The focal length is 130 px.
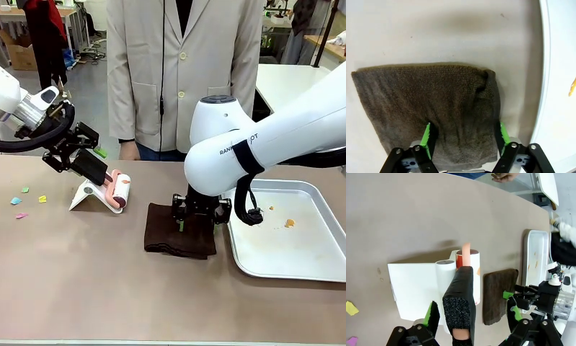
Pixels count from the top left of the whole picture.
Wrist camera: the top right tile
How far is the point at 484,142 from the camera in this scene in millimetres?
146

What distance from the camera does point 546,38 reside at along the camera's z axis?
0.103 metres

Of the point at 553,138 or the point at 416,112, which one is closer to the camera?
the point at 416,112

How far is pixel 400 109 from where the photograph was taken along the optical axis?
0.137 m

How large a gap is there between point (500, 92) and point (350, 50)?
0.189 meters

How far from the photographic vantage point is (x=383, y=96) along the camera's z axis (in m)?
0.131

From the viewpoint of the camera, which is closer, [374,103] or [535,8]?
[535,8]

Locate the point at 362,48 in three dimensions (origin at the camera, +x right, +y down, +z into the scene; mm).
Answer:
(-115, -48, 117)

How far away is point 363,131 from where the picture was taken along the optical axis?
16.7 cm

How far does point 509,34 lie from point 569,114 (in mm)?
146

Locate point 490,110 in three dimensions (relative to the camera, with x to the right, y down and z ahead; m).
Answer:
(0.031, 0.022, 0.132)

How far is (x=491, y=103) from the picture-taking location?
0.423 ft

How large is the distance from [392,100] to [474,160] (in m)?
0.129

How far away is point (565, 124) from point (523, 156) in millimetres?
129

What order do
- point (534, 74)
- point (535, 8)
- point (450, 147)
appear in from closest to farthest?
point (535, 8), point (534, 74), point (450, 147)

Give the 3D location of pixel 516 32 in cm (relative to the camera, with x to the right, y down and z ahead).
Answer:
(5.3, -5.4, 10.8)

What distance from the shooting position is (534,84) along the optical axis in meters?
0.127

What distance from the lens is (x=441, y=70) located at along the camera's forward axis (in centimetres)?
11.9

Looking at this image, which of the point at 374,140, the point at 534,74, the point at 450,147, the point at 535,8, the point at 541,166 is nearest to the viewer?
the point at 541,166

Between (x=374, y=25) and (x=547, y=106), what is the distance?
22.2 centimetres

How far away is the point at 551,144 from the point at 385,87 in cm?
25.1

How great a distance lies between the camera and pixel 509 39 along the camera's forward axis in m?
0.111
